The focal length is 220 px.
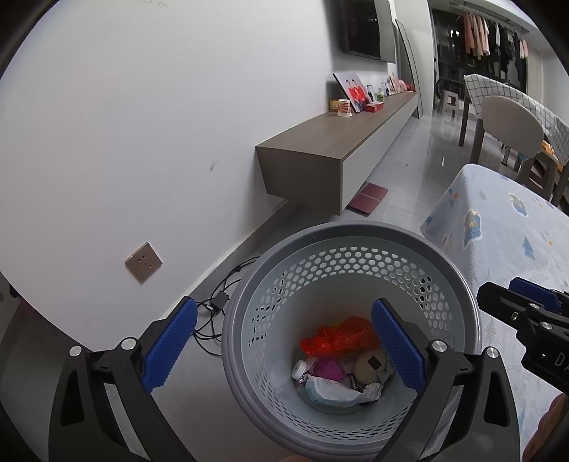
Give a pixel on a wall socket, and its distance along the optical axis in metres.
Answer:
(143, 262), 0.500 metres

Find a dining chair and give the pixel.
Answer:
(512, 124)

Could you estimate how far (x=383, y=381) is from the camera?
30.7 centimetres

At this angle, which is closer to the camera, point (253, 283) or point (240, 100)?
point (253, 283)

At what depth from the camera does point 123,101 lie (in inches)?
12.54

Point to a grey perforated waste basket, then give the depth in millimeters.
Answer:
(356, 231), 267 millimeters

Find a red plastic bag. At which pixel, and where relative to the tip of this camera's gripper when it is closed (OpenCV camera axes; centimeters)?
(338, 336), offset (8.9, 12.9, 20.0)

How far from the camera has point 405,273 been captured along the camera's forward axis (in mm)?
263

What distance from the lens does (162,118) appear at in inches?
16.52

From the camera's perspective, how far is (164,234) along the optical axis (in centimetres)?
54.2

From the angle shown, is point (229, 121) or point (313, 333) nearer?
point (313, 333)

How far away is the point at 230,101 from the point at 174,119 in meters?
0.196

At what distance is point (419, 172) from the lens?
1.189 meters

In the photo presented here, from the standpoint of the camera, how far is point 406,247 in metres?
0.243

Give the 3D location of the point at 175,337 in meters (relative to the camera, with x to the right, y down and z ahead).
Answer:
(-0.050, 0.045, 0.082)

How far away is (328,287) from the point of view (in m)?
0.327

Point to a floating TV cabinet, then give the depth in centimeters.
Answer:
[338, 142], 64.9 centimeters

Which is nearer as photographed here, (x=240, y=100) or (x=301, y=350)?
(x=301, y=350)

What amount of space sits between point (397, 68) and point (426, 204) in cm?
231.2

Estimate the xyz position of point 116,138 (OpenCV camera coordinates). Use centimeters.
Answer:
(-38.4, -22.8, 34.6)

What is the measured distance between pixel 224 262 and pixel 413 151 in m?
1.629

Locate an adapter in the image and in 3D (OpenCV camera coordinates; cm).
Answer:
[221,302], at (-21.9, 22.0, 70.2)

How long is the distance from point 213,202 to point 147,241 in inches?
9.45
